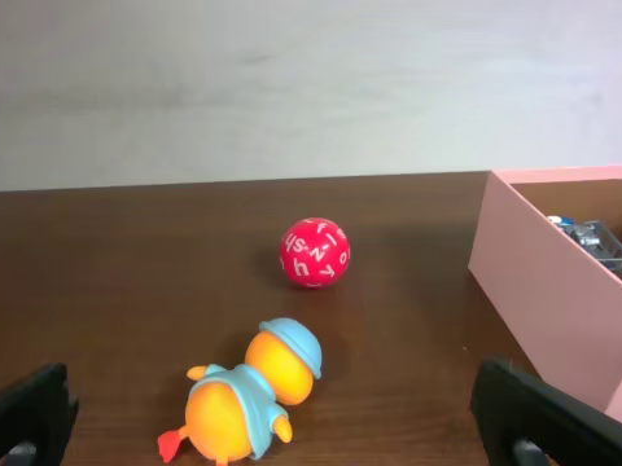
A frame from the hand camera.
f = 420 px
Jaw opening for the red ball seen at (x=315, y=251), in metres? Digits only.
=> 0.062
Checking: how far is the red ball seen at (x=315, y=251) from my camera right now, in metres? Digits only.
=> 0.369
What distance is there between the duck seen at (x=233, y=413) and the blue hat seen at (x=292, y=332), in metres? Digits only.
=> 0.069
